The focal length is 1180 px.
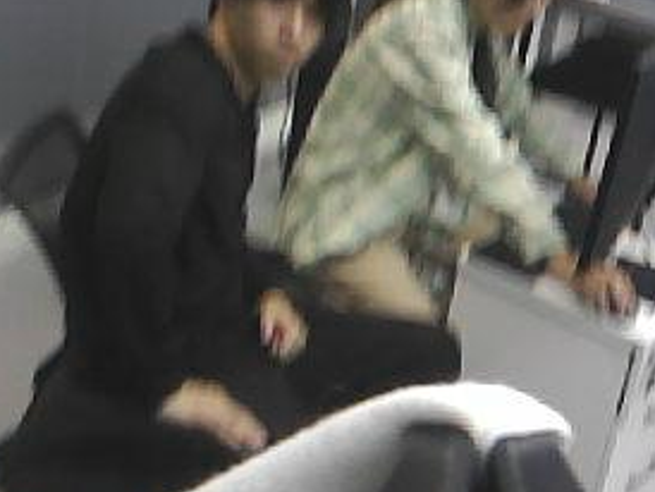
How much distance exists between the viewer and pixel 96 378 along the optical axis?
1725 mm

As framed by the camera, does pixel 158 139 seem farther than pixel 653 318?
No

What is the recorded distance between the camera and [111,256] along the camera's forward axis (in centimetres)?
157.7

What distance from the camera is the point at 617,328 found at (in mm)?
1992

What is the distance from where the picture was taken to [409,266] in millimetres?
2127

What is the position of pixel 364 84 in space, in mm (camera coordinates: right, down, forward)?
(61, -270, 1967)

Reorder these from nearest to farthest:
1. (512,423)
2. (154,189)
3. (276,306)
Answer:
1. (512,423)
2. (154,189)
3. (276,306)

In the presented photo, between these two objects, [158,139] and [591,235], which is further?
[591,235]

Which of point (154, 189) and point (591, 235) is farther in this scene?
point (591, 235)

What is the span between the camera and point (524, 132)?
2.236 metres

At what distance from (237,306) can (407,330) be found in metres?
0.323

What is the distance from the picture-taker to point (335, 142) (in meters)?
2.029

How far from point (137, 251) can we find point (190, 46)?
11.77 inches

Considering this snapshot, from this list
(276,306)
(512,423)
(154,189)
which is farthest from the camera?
(276,306)

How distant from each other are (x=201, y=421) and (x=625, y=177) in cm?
74.9

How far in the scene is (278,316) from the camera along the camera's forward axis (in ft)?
6.199

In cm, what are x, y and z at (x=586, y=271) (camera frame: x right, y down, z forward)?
(44.0, 4.4, 197.5)

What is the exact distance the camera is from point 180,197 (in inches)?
62.51

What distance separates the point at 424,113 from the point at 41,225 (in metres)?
0.624

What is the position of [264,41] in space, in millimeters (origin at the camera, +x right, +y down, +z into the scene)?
(-86, -281, 1634)

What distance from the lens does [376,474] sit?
0.117 m

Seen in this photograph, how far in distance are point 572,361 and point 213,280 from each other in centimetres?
70.0

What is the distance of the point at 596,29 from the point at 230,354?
3.746ft
